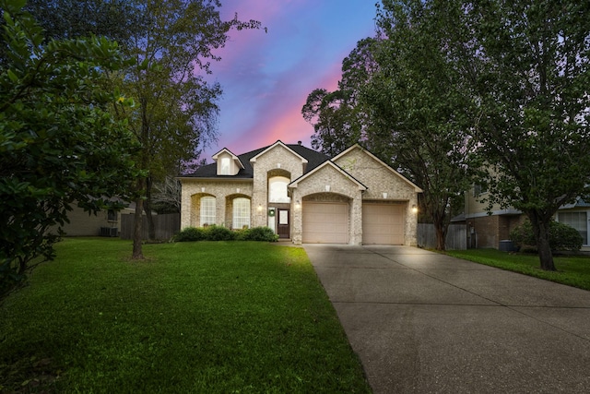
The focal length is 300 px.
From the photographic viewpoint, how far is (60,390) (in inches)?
104

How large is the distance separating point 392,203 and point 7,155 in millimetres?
18549

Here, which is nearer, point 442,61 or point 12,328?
point 12,328

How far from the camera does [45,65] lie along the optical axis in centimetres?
218

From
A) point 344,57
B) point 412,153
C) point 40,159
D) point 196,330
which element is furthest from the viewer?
point 344,57

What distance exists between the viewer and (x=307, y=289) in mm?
6281

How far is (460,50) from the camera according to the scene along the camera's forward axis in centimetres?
1084

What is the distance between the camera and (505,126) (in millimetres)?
10070

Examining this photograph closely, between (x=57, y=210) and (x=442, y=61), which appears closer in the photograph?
(x=57, y=210)

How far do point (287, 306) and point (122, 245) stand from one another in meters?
13.5

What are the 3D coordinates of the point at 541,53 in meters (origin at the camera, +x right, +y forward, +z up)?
(8.17, 9.95, 4.77)

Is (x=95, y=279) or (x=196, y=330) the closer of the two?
(x=196, y=330)

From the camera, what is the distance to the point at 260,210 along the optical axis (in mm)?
20141

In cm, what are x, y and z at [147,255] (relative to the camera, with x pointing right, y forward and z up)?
(-558, 1140, -220)

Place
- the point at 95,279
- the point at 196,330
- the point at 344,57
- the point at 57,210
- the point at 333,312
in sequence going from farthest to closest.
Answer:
1. the point at 344,57
2. the point at 95,279
3. the point at 333,312
4. the point at 196,330
5. the point at 57,210

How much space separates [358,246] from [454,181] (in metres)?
5.89

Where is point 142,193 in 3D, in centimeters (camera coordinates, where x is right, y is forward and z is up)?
(-176, 346, 4)

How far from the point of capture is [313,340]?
3.73 m

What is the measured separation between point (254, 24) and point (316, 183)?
8.67m

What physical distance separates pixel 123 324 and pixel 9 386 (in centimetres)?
145

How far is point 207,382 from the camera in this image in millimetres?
2785

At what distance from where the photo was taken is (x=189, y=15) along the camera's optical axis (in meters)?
10.3

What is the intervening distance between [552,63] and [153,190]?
29653mm
